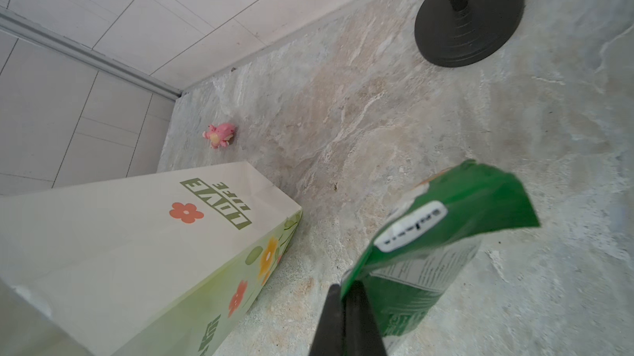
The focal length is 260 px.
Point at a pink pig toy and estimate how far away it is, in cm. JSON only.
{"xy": [220, 135], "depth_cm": 50.3}
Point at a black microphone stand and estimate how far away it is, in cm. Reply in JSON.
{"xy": [468, 29], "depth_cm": 28.7}
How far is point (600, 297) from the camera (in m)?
0.19
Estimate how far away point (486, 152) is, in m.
0.26
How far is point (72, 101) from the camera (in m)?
0.63
